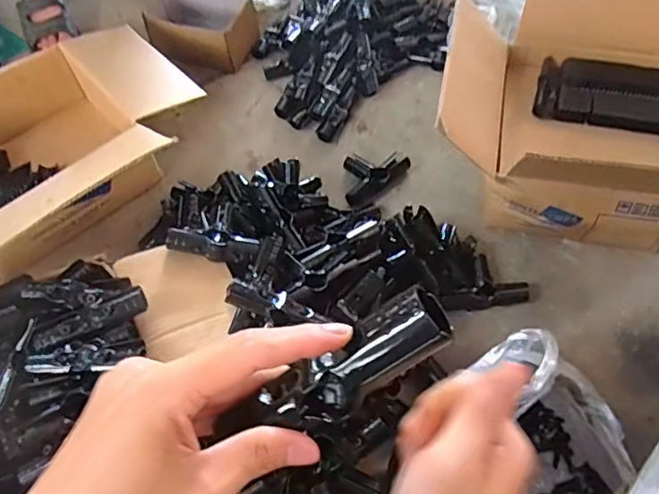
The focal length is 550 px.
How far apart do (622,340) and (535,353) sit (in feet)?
0.741

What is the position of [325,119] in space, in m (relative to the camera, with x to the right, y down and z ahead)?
(-0.008, -0.238, 1.021)

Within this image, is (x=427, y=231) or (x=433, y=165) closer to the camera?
(x=427, y=231)

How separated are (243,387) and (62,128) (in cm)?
87.0

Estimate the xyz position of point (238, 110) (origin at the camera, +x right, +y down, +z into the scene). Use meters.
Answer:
(-0.179, -0.269, 1.079)

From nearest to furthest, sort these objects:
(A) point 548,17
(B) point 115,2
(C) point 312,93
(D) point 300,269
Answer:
(D) point 300,269, (A) point 548,17, (C) point 312,93, (B) point 115,2

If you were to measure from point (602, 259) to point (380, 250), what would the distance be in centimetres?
39.3

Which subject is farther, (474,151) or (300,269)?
(474,151)

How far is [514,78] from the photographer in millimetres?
1012

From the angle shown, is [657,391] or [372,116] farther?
[372,116]

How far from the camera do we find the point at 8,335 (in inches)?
25.59

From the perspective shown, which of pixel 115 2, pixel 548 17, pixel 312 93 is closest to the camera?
pixel 548 17

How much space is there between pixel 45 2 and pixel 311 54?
23.28 inches

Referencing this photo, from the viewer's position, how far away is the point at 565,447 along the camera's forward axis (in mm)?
720

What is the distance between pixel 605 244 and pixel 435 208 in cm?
27.7

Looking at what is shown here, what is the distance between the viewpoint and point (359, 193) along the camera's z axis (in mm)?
944

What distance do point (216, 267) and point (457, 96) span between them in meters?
0.425

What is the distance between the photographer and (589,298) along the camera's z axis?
86.1 centimetres

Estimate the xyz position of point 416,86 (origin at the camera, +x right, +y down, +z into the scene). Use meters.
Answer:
(0.179, -0.329, 1.121)

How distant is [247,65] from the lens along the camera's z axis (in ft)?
3.757

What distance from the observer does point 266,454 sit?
256mm

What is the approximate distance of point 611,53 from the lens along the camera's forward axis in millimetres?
958

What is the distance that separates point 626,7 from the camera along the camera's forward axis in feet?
2.990
